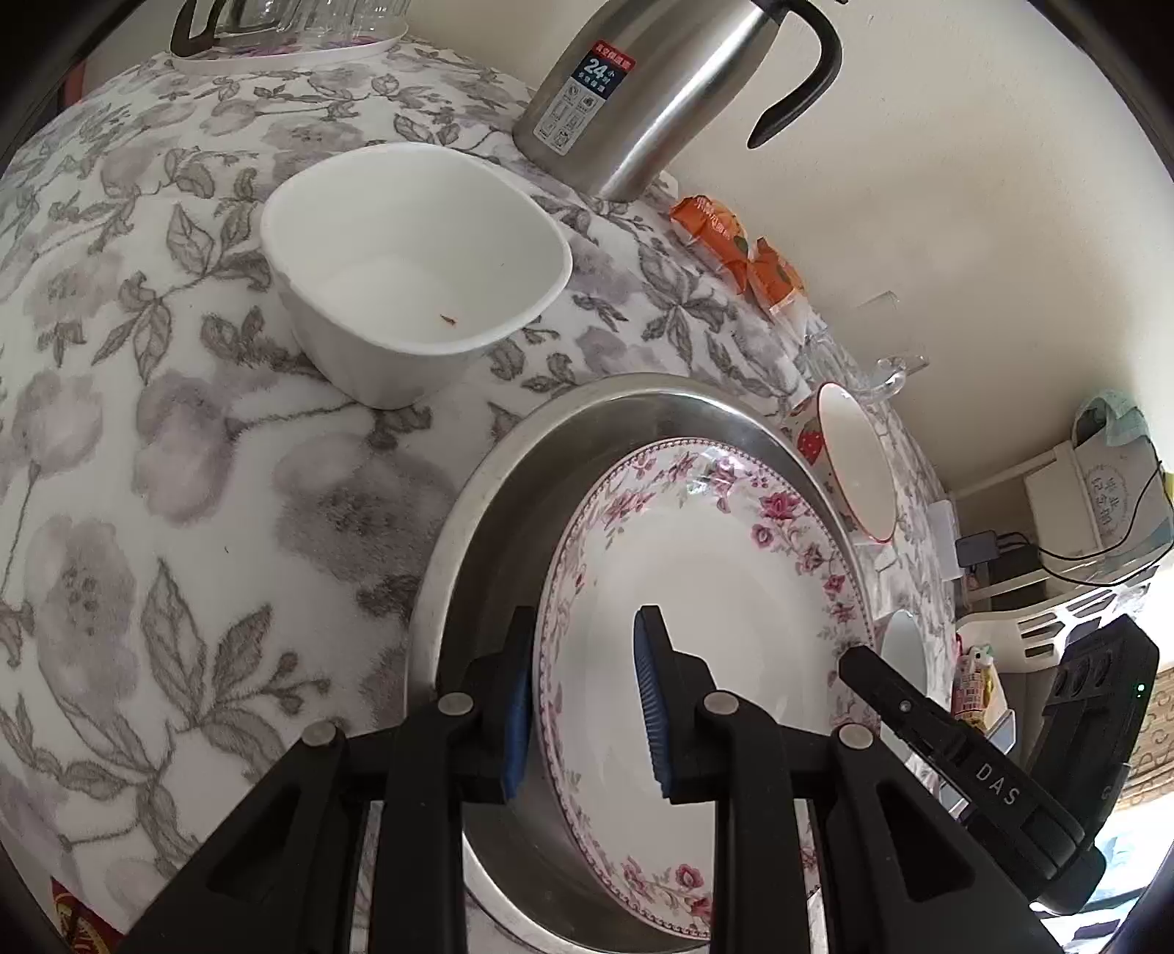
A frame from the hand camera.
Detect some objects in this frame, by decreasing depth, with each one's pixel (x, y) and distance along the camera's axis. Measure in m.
orange snack packet: [774, 283]; 0.335 m
drinking glass: [877, 381]; 0.324 m
orange snack packet: [702, 224]; 0.304 m
red and white bowl: [830, 429]; 0.283 m
white floral plate: [744, 576]; 0.191 m
white bowl: [395, 267]; 0.185 m
stainless steel basin: [492, 555]; 0.115 m

